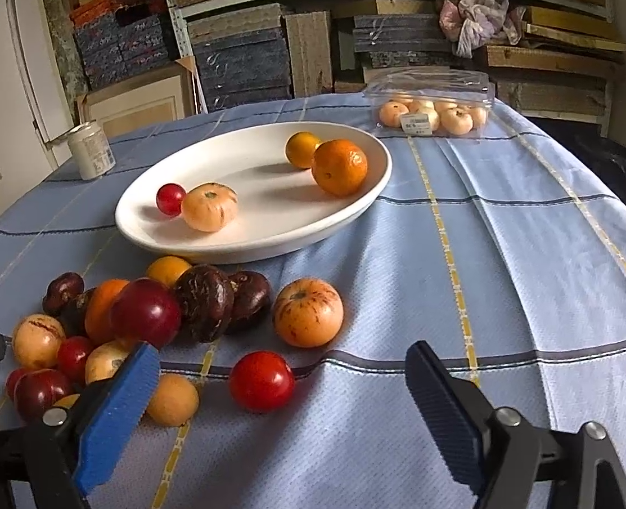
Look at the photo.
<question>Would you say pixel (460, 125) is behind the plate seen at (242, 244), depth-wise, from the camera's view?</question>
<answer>yes</answer>
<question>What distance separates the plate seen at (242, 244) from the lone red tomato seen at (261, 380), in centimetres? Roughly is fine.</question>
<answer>9</answer>
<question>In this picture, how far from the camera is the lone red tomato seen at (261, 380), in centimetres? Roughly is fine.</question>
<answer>15</answer>
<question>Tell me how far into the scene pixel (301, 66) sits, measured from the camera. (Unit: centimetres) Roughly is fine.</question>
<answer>126</answer>
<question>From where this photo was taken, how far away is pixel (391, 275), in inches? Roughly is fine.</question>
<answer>9</answer>
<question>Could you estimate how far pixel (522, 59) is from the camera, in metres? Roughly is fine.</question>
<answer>0.95</answer>
